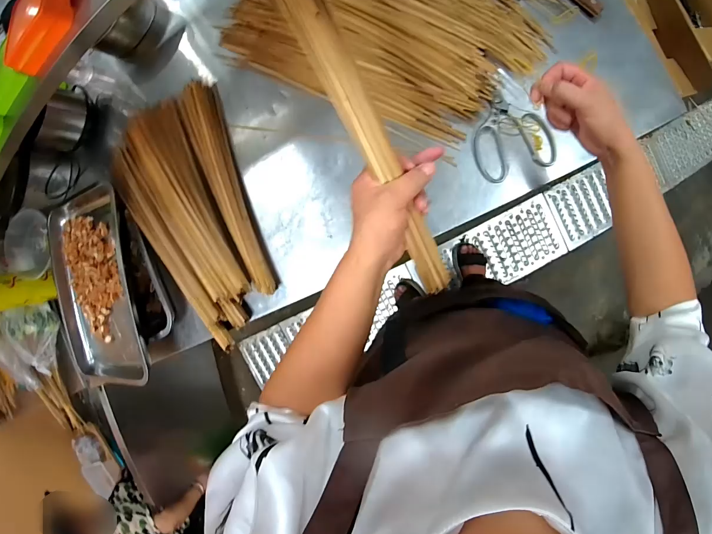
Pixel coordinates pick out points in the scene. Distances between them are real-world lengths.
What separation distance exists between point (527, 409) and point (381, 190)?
229 millimetres

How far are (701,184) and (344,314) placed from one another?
1.88 metres

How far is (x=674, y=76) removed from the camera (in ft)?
2.41

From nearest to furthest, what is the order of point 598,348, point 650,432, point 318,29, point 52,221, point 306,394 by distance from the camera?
1. point 650,432
2. point 318,29
3. point 306,394
4. point 52,221
5. point 598,348

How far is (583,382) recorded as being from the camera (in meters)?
0.19

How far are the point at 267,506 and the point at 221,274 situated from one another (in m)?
0.41

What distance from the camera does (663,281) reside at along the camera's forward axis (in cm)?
28.1

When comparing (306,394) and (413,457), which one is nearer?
(413,457)

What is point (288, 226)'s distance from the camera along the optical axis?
1.877 feet

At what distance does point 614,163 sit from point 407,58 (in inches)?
12.51

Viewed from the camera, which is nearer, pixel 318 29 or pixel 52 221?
pixel 318 29

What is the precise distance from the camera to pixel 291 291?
58.5cm

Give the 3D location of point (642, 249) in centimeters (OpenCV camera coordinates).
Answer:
(29.7, -1.2, 29.2)

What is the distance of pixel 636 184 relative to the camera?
28.4cm

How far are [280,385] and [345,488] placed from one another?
172 mm

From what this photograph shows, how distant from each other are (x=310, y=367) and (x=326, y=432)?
0.10 m

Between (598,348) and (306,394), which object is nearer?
(306,394)

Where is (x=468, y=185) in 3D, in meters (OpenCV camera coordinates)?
(0.165, -0.119, 0.506)

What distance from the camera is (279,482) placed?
20.1 centimetres

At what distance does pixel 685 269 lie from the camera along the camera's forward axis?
10.50 inches

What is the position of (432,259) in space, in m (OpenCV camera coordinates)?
(0.079, -0.007, 0.372)

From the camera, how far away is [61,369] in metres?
0.76

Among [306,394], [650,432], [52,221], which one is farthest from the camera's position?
[52,221]
